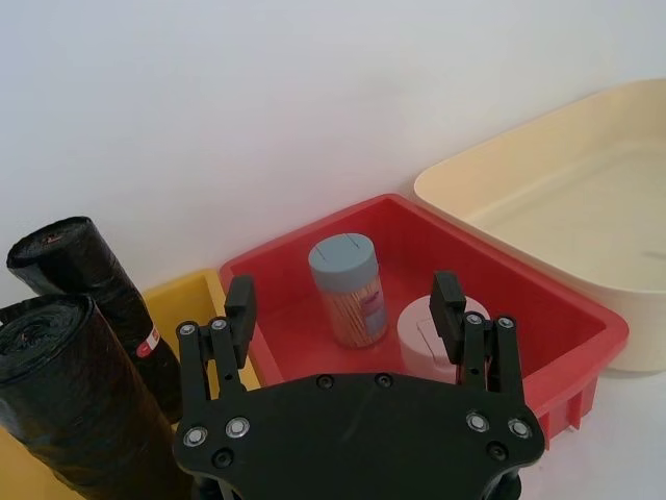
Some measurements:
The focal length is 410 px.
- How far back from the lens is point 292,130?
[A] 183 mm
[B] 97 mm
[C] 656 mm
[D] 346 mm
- [D]
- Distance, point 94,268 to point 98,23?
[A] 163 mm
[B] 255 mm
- [A]
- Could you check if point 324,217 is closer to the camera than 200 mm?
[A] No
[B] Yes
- [A]
